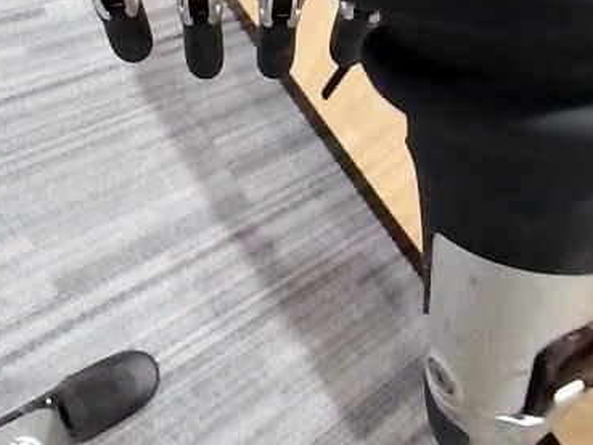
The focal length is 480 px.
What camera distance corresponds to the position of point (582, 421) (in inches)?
23.12

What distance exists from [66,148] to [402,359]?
0.540 metres

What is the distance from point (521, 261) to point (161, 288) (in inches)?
22.69

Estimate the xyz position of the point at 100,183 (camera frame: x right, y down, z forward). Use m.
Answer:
(-0.265, -0.052, 0.631)

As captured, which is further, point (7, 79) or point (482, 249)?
point (7, 79)

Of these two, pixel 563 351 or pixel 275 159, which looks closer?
pixel 563 351

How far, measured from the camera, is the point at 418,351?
70.1 centimetres

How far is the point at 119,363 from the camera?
54.9cm

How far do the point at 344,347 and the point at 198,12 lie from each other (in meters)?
0.570

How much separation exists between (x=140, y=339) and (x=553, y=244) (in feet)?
1.881

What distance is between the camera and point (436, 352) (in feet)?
0.361

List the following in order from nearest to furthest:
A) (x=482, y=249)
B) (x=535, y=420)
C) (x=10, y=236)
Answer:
1. (x=482, y=249)
2. (x=535, y=420)
3. (x=10, y=236)

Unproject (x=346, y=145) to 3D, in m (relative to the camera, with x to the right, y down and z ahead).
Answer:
(0.069, -0.110, 0.688)

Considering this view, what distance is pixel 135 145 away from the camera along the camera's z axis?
668 millimetres

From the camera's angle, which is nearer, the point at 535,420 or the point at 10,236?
the point at 535,420

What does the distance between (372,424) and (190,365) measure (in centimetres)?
24.3

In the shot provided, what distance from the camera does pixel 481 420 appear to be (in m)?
0.114

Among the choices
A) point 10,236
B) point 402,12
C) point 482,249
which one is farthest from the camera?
point 10,236

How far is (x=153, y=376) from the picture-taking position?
0.561 metres

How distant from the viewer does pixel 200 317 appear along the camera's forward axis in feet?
2.022

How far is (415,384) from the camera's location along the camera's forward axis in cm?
68.3

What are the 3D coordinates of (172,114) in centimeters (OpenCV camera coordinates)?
(-18.6, -16.2, 70.5)

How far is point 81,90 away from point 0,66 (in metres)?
0.114
